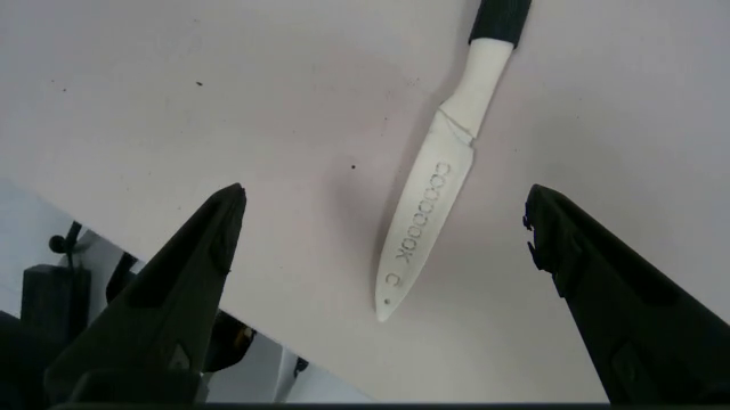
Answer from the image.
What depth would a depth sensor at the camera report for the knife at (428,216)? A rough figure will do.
7 inches.
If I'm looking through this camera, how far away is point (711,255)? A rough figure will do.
8 inches.
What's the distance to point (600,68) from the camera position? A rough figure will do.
7 inches.
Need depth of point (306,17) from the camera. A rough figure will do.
7 inches.
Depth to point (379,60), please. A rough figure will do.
7 inches.
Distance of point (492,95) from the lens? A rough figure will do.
7 inches.
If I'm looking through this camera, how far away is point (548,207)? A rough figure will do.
4 inches.
